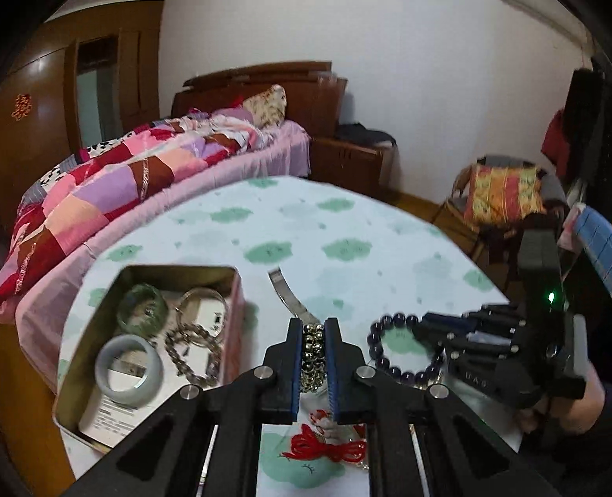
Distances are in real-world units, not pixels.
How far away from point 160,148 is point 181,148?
11.1cm

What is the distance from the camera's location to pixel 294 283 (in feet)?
0.922

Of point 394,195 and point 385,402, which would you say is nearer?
point 385,402

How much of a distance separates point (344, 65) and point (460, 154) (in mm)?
1116

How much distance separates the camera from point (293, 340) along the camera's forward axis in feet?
0.316

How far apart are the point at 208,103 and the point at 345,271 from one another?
2440 mm

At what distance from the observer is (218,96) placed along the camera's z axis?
6.167 ft

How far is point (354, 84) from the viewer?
60.42 inches

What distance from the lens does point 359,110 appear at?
1.645 metres

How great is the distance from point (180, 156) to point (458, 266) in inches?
44.32

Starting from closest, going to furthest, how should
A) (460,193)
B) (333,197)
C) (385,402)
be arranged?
(385,402)
(333,197)
(460,193)

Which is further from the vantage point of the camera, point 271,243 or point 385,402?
point 271,243

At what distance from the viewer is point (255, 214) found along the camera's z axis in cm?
39.3

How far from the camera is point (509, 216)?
29.56 inches

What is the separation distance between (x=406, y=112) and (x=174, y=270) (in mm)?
1853

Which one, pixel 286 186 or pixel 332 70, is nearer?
pixel 286 186

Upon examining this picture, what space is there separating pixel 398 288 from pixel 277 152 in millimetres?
1275

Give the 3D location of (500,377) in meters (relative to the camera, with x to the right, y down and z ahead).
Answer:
(0.128, 0.082, 0.102)

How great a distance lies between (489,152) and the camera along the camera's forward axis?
1301 millimetres

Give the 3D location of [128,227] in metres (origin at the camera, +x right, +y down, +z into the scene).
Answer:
(-0.621, -0.084, 0.673)

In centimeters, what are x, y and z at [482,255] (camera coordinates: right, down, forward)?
(73.6, 2.0, 81.4)

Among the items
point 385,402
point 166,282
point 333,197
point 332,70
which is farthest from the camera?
point 332,70

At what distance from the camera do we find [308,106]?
1571 millimetres
